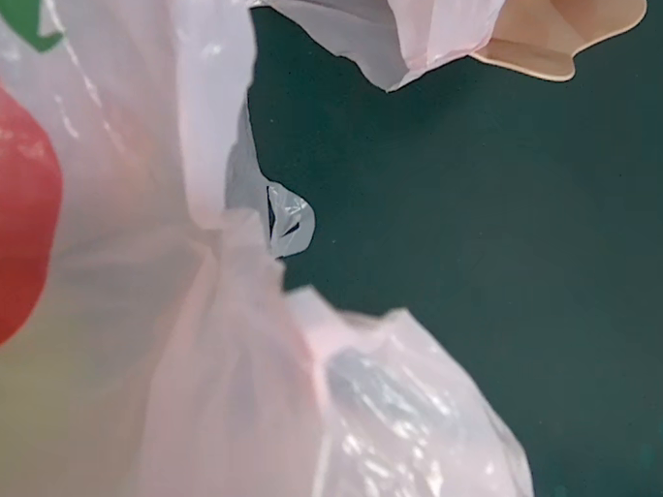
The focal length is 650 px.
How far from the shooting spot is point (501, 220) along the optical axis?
0.417 m

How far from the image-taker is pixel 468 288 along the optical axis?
1.305 feet

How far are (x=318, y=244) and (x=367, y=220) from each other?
3.5cm

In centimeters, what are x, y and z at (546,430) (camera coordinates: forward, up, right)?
(42.1, -10.3, 12.9)

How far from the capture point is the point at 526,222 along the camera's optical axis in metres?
0.427

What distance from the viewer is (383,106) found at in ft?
1.239

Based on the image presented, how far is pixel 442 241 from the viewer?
0.391 m

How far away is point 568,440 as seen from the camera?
42.9cm

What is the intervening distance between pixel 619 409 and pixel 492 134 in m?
0.191

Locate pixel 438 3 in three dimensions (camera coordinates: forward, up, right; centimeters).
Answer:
(27.1, 9.6, 4.4)

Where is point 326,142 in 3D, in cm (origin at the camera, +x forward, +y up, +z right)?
(35.5, 5.5, -0.5)

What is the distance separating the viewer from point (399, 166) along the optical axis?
38.0 centimetres

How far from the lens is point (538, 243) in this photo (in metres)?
0.432

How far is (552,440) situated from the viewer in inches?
16.62
